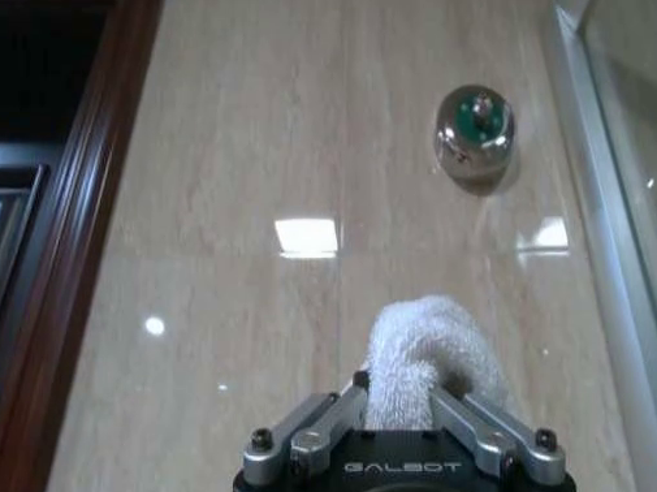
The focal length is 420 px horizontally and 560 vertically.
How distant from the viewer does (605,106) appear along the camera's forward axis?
0.446 meters

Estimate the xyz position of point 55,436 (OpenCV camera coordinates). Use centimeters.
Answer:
(-24.3, 12.8, 40.4)

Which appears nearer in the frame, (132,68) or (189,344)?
(189,344)

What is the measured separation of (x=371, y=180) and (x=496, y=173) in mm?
140

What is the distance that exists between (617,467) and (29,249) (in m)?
0.707

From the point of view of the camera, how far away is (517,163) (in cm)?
46.2

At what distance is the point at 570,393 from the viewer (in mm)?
368

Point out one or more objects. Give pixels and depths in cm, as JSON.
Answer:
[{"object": "towel", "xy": [424, 346], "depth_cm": 17.5}, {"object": "round wall hook", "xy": [475, 132], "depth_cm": 45.1}]

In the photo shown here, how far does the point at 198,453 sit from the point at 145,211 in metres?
0.212

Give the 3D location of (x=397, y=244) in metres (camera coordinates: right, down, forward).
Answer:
(0.074, -0.001, 0.443)

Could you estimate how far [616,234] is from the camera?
0.398m

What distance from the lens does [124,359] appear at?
1.407 feet

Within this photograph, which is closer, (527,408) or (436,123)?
(527,408)

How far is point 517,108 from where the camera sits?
0.489 meters

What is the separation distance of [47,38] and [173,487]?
50.6cm

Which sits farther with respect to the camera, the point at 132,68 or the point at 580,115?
the point at 132,68

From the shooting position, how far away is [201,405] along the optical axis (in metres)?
0.404

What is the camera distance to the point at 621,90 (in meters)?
0.439
